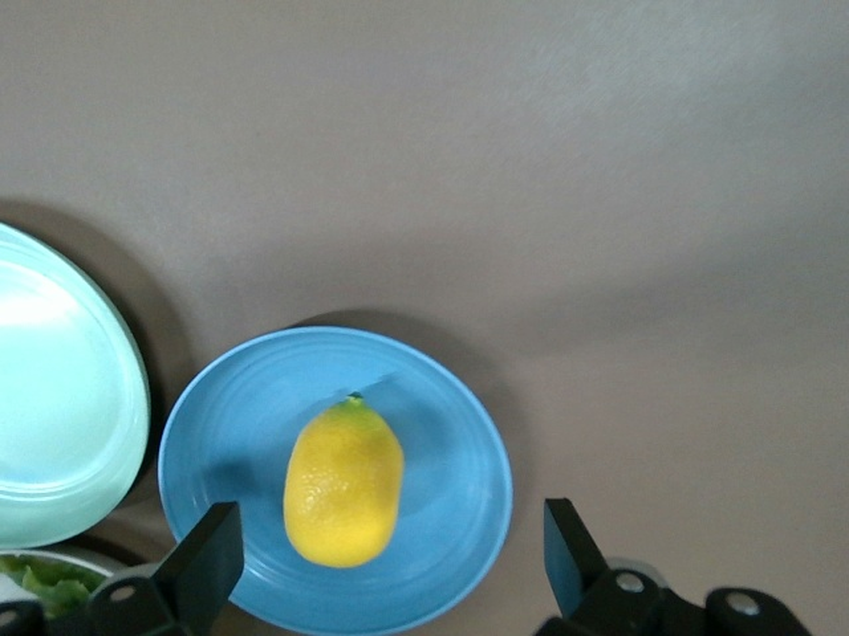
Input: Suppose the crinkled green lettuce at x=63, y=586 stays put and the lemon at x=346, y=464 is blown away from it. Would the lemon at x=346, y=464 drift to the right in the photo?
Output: Yes.
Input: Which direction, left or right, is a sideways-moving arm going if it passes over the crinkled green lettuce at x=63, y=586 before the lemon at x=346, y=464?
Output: Right.
